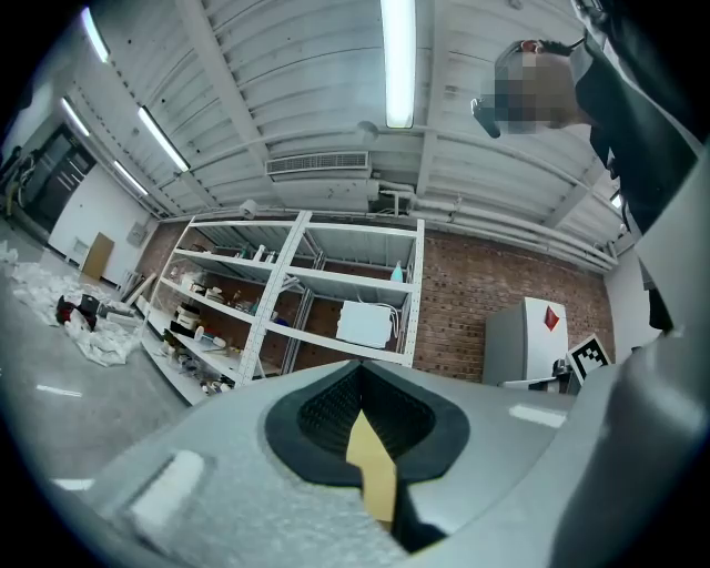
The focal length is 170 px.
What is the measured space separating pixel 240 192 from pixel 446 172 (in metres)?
3.138

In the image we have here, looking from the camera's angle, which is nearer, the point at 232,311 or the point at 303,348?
the point at 232,311

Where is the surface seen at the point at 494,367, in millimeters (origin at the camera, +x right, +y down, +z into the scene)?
(1161, 757, 1086)

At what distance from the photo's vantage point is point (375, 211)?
200.7 centimetres

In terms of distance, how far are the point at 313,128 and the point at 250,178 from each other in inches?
55.65

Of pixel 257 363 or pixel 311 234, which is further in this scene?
pixel 311 234

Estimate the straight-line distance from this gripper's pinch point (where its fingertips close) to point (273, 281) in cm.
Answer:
118.2

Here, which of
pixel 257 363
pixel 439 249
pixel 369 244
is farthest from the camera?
pixel 439 249

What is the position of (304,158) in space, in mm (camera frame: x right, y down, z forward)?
(-558, -1279, 1501)

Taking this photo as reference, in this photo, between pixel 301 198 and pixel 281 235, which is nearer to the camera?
pixel 281 235

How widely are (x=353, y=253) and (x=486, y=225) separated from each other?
149.7cm

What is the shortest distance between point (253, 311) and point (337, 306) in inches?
30.77

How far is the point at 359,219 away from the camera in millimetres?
2067

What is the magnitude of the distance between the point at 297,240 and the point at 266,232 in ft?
1.690

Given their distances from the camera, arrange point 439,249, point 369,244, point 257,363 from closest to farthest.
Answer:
point 257,363
point 369,244
point 439,249

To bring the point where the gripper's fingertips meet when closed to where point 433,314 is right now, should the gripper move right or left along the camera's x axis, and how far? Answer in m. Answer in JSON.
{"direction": "right", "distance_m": 0.734}

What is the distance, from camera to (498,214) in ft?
4.555

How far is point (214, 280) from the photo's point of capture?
1919 millimetres

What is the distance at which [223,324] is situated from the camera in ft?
5.446

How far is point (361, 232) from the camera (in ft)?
4.069

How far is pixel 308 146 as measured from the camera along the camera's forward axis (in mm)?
1573

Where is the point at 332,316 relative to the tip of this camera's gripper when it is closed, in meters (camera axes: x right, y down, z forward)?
(-0.255, 0.320, 1.502)

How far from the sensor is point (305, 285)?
145.5 cm

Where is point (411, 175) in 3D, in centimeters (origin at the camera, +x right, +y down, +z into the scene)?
(61.3, -118.1, 169.2)

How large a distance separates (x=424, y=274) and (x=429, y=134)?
4.387 ft

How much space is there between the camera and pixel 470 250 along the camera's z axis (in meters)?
1.747

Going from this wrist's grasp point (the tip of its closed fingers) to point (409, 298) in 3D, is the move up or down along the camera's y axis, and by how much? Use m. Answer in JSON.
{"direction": "down", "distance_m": 0.077}
